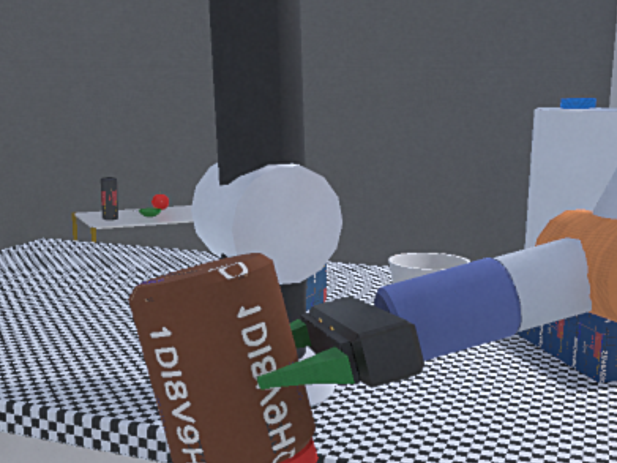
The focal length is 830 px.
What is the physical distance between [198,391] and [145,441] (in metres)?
0.249

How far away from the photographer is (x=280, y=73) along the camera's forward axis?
0.679 m

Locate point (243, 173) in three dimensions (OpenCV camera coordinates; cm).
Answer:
(-5.4, -4.8, 69.1)

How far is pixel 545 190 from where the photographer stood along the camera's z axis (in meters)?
2.871

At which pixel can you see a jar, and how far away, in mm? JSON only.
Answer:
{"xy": [216, 378], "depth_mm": 450}

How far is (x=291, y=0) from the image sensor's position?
67.8 cm

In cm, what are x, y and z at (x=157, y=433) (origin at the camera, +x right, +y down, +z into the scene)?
(-12.4, 16.5, 66.9)

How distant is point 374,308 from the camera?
50.0 cm

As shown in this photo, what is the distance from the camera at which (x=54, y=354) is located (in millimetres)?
845

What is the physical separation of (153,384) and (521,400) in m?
0.396

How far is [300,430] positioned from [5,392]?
383 millimetres

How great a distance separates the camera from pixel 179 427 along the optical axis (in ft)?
1.515

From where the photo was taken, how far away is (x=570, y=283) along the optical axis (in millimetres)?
506

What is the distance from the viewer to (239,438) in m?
0.452
